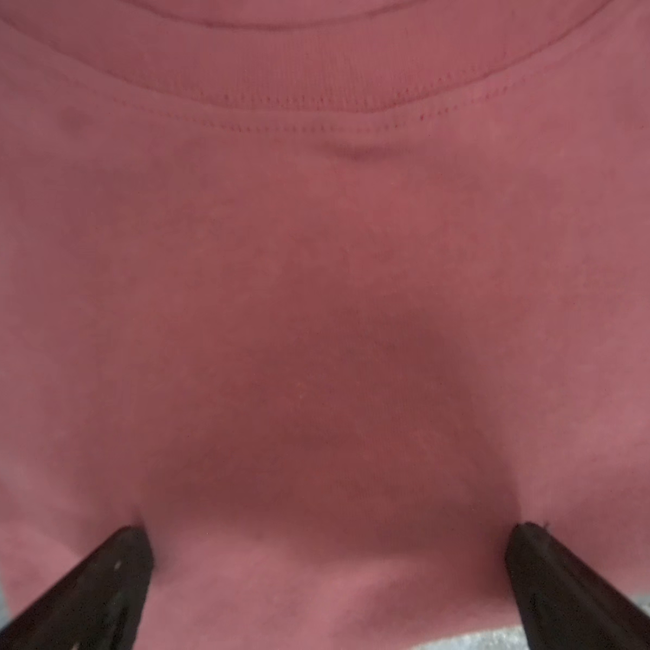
Next target the pink t-shirt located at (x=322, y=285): what gripper-frame move gets the fingertips there (inches)? Roughly is fine. Just the number. Positive means left and down and forward.
Answer: [+0, -2, +1]
